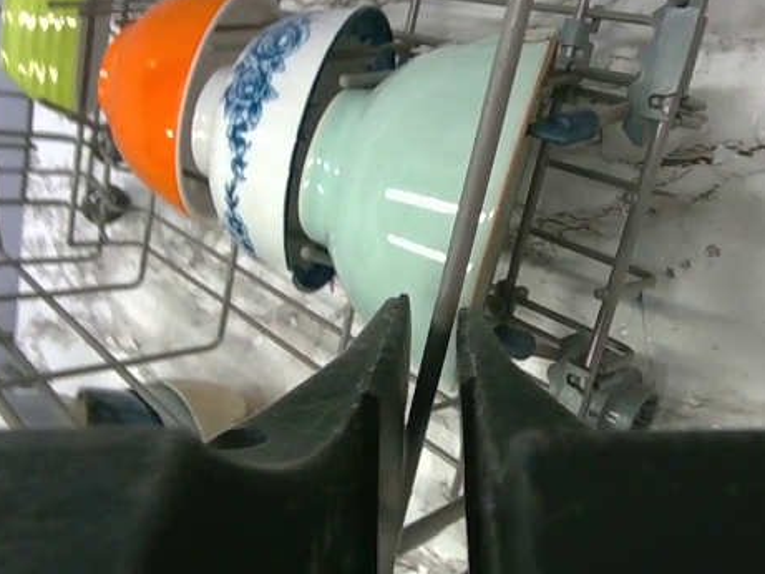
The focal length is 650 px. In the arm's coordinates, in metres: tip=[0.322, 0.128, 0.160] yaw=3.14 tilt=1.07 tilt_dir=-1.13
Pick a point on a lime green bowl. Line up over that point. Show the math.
Lime green bowl: at (45, 27)
Spot straight below the gripper: (674, 293)
Gap right in the picture ≈ -0.349 m
Gap up in the picture ≈ 0.166 m
Picture right, in the arm's axes = (cos(yaw), sin(yaw)) = (cos(3.14), sin(3.14)) = (-1.000, 0.002)
Picture up, in the arm's axes = (-sin(yaw), cos(yaw)) = (-0.002, -1.000)
Move = gap right × picture right + gap up × picture up = -0.349 × (-1.000, 0.002) + 0.166 × (-0.002, -1.000) = (0.349, -0.167) m
New position = tip + move = (0.322, 0.128) + (0.349, -0.167) = (0.671, -0.039) m
Length of the move = √(0.349² + (-0.167)²) = 0.387 m
Lined up before the move (within 0.02 m)? 0.387 ≥ 0.02, so no
